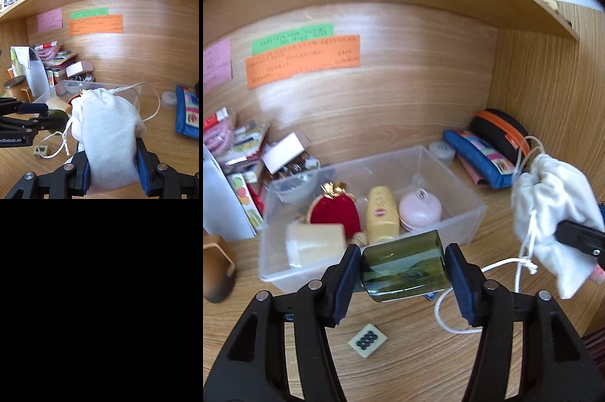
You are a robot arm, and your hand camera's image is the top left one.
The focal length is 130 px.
The small white jar seen at (168, 98) appears at a camera distance of 0.37 metres.
The blue patchwork pouch seen at (195, 117) appears at a camera distance of 0.24 metres.
The surface at (187, 93) appears at a camera distance of 0.31 metres.
The white drawstring pouch seen at (109, 134) appears at a camera distance of 0.09 metres.
The surface at (25, 31) appears at a camera distance of 0.52 metres.
The surface at (96, 9) appears at a camera distance of 0.37 metres.
Comparing how far the surface at (86, 22) and the surface at (78, 120) are from the camera, the nearer is the surface at (78, 120).
The distance from the camera to the surface at (164, 85) is 0.40 metres.
